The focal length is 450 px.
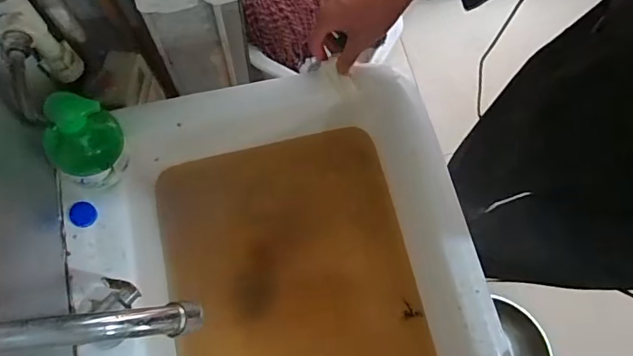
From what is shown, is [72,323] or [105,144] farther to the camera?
[105,144]

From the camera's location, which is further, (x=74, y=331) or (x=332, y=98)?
(x=332, y=98)

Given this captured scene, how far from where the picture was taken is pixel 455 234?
1.854 feet

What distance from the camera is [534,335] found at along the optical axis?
3.763 feet

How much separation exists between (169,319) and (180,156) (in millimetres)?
412

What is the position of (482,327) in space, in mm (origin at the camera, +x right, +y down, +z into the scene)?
(199, 180, 545)

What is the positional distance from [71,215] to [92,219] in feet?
0.08

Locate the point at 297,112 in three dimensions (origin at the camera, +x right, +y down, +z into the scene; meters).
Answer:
(-0.028, -0.094, 0.643)

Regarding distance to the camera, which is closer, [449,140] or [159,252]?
[159,252]

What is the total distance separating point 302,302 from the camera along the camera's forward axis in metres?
0.68

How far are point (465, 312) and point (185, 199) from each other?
16.83 inches

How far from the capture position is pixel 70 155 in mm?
491

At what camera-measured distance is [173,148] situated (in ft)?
2.11

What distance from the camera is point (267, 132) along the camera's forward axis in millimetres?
673

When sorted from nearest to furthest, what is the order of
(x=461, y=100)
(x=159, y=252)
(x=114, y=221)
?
(x=114, y=221), (x=159, y=252), (x=461, y=100)

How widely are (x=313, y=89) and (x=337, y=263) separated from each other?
0.896 ft

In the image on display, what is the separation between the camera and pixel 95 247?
1.793ft

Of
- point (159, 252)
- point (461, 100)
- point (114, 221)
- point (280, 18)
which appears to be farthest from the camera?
point (461, 100)

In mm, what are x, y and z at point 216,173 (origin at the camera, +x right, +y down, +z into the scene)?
(-157, -7, 704)

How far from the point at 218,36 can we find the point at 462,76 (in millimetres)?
873

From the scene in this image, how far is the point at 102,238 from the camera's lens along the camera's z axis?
55.1 cm

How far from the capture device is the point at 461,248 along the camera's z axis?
56.0 cm

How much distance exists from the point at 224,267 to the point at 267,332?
4.57 inches
